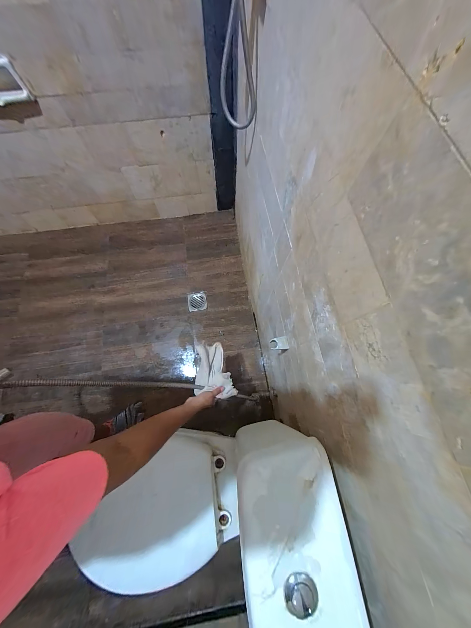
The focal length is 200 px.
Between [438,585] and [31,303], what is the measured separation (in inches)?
67.13

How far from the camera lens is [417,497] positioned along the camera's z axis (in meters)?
0.217

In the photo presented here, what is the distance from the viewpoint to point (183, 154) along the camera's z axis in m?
1.039

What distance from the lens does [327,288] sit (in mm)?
343

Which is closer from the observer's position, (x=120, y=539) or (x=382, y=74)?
(x=382, y=74)

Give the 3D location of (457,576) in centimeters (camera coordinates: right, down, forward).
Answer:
(20.2, 23.9, 18.5)

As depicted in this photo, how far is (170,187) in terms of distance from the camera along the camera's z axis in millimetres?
1202

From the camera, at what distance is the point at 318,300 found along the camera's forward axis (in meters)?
0.380

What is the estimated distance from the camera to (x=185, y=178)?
116.8 cm

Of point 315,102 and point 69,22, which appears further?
point 69,22

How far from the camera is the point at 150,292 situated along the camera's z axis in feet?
4.093

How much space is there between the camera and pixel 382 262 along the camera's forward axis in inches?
8.80

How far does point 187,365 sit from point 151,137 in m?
1.110

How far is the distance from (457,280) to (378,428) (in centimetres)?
20.7

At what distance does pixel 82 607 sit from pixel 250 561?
1.182 m

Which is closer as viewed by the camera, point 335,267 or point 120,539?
point 335,267

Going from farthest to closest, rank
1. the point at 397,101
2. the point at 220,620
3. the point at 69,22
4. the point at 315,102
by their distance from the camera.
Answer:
the point at 220,620 > the point at 69,22 > the point at 315,102 > the point at 397,101

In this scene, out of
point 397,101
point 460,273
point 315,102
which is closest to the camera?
point 460,273

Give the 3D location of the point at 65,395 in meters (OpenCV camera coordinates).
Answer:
(-0.860, 0.411, 1.025)

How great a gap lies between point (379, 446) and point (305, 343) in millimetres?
235

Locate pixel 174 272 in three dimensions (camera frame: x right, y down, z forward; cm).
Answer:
(-38.3, -26.1, 128.2)

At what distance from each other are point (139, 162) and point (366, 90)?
3.813 ft

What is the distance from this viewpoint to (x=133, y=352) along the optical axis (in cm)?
110.5
